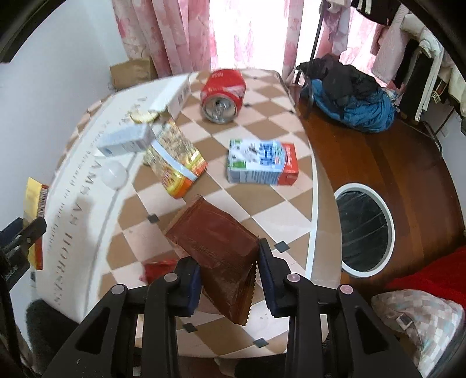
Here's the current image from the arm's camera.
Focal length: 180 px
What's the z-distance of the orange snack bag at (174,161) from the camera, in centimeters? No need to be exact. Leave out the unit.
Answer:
21
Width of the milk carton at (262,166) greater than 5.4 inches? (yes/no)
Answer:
no
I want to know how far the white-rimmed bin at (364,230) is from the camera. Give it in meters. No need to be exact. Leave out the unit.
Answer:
0.46
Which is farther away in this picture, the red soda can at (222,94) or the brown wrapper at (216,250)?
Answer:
red soda can
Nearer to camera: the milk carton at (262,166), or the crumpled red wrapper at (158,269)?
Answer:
crumpled red wrapper
